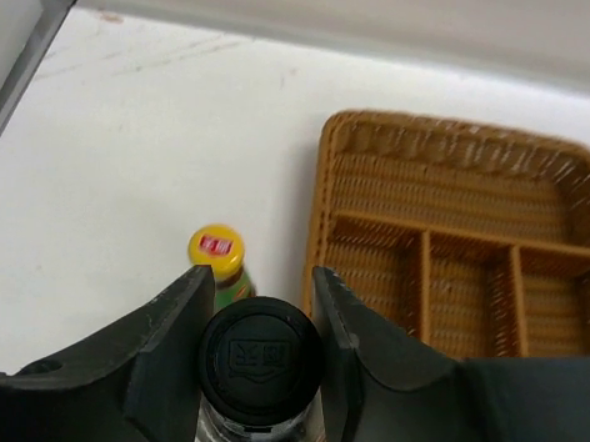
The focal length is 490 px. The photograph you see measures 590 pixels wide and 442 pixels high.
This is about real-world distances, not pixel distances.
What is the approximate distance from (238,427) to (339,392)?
1.51 inches

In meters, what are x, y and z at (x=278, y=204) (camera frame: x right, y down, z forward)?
(-0.018, -0.018, 0.516)

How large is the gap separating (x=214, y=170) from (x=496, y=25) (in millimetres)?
390

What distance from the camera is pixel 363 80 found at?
1.985 ft

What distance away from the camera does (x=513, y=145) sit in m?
0.514

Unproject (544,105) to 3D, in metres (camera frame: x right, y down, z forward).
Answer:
(0.310, -0.144, 0.614)

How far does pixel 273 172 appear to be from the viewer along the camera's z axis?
1.747 feet

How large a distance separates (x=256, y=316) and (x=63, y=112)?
51.8 centimetres

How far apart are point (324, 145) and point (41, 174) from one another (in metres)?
0.301

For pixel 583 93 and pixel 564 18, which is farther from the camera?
pixel 583 93

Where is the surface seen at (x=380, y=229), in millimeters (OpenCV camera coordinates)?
(80, 8, 460)

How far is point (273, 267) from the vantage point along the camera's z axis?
48.4 cm

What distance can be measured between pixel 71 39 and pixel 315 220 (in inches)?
16.02

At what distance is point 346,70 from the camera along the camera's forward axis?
610 mm

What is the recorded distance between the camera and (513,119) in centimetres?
59.9

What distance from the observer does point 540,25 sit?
0.592m

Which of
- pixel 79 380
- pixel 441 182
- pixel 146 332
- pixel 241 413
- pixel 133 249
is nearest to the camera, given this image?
pixel 79 380

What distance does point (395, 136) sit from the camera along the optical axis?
51.9 centimetres

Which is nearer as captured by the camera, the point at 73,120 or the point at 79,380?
the point at 79,380

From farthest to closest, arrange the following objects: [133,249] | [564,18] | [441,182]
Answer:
[564,18] > [441,182] > [133,249]

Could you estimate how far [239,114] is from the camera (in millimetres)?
565

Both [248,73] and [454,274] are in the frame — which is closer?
[454,274]

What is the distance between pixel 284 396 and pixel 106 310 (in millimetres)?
382
